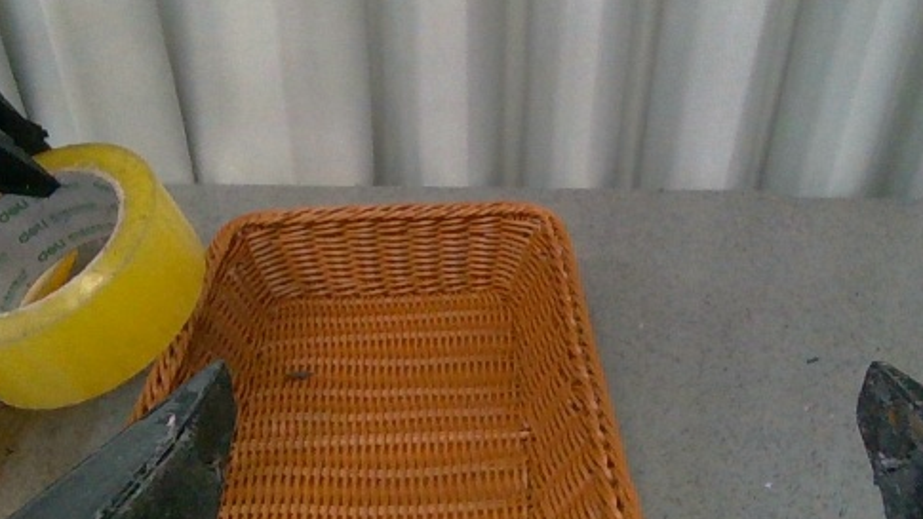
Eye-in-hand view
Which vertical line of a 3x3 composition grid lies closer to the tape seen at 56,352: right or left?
Left
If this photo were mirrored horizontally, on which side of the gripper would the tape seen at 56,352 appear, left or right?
Right
